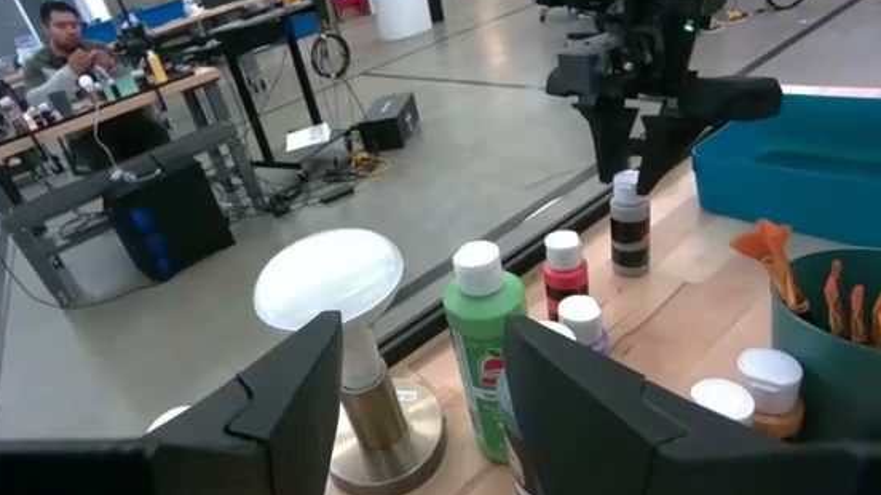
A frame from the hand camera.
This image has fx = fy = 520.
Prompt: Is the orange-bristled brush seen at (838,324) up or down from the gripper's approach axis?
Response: For pointing at the orange-bristled brush seen at (838,324), the required vertical shift in gripper coordinates is down.

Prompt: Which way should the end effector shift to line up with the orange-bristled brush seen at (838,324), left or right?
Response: From the hand's current position, the orange-bristled brush seen at (838,324) is to the right.

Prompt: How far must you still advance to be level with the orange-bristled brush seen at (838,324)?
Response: The forward offset of the orange-bristled brush seen at (838,324) from the gripper's fingertips along the gripper's pointing direction is 4.5 inches.

